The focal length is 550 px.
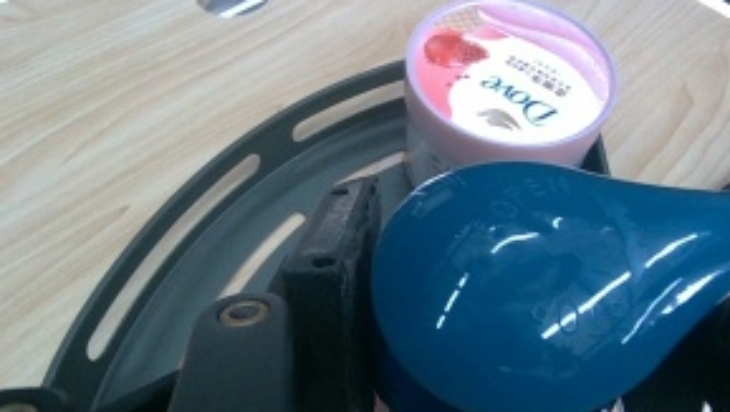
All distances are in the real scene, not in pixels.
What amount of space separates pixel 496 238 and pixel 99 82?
32.4 cm

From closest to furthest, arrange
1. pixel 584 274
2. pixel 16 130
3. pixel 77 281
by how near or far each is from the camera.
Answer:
1. pixel 584 274
2. pixel 77 281
3. pixel 16 130

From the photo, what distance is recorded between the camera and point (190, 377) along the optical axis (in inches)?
2.50

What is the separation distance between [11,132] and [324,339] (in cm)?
30.9

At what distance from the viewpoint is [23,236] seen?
0.930 ft

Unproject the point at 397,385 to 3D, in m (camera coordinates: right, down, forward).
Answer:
(0.005, 0.027, 0.083)

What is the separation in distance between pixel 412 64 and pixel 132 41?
0.671 feet

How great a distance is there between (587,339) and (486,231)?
0.065 feet

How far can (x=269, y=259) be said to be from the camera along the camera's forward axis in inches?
10.62

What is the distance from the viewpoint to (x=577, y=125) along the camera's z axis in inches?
8.75

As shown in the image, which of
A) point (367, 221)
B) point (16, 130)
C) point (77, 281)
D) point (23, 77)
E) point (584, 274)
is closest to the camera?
point (584, 274)

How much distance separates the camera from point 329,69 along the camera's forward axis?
34.1 centimetres

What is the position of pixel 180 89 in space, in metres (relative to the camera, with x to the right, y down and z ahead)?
(-0.106, -0.068, 0.334)

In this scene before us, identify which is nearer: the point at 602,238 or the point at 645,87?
the point at 602,238

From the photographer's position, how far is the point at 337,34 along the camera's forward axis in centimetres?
35.9

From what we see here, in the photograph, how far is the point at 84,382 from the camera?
22.6 cm

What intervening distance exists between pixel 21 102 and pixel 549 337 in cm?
34.8

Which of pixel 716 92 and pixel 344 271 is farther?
pixel 716 92

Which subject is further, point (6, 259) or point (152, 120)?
point (152, 120)

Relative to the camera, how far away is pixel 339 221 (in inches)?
3.62

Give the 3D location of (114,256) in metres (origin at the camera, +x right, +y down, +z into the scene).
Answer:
(-0.118, 0.024, 0.276)

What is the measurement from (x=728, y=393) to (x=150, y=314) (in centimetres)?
23.5

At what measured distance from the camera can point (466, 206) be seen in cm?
7.9
